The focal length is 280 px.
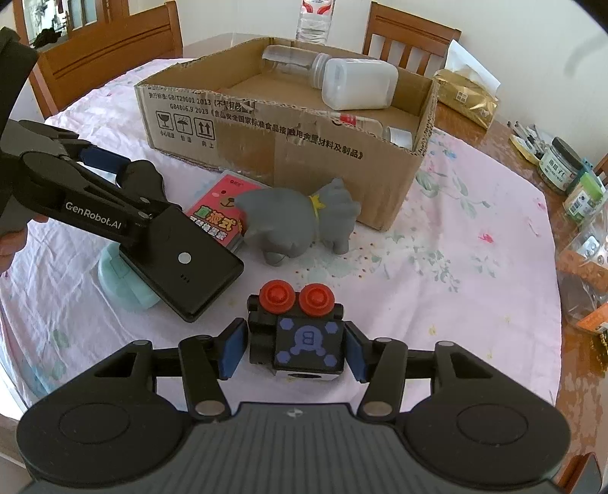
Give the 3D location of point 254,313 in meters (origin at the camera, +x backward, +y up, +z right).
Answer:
(-0.134, -0.025, -0.019)

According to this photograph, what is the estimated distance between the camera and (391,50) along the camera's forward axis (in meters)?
0.901

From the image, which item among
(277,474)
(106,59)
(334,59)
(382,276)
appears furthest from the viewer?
(106,59)

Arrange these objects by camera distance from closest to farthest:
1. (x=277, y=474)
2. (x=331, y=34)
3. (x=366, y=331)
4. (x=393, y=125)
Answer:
(x=277, y=474)
(x=366, y=331)
(x=393, y=125)
(x=331, y=34)

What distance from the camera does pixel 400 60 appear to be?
91.3cm

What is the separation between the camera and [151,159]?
0.801ft

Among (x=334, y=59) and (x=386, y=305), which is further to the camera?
(x=334, y=59)

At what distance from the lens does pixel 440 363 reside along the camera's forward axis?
7.4 centimetres

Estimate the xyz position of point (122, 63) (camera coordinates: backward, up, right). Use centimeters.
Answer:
(-44.6, 46.0, -40.1)

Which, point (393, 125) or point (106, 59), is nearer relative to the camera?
point (393, 125)

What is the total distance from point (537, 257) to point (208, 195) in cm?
32.9

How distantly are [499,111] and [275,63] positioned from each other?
3.804 feet

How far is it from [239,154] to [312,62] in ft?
0.694

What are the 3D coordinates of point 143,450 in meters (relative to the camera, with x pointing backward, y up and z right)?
(-0.038, -0.036, -0.028)

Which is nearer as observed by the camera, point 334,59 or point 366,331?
point 366,331

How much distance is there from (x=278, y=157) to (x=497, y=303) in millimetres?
208

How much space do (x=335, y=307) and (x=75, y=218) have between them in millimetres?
138

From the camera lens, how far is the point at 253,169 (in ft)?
0.709

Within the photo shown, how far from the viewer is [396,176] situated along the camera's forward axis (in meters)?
0.165

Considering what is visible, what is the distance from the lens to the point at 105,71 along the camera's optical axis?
424mm

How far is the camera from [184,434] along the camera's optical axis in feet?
0.153

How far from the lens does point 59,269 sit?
0.557ft

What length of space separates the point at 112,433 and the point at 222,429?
2.4 centimetres
